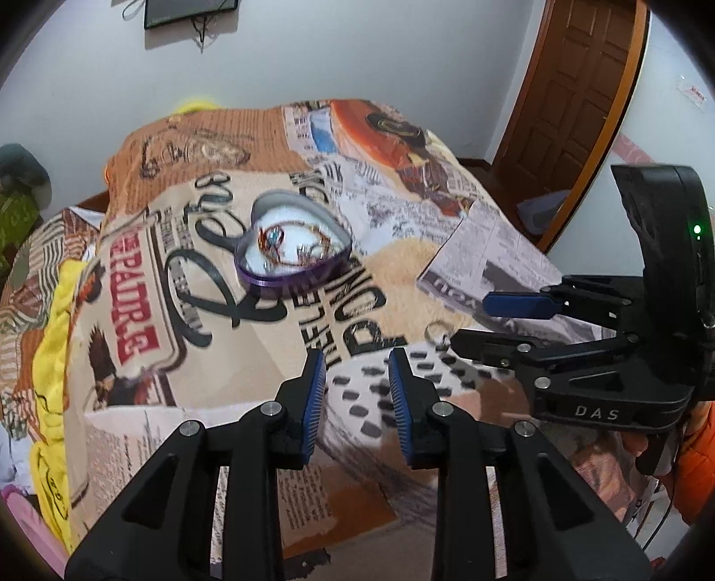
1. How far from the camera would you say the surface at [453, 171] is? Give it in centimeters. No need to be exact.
54 centimeters
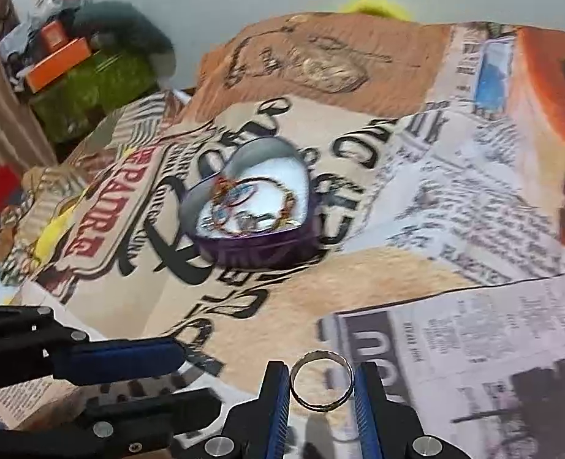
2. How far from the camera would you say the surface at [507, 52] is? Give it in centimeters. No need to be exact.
49 centimeters
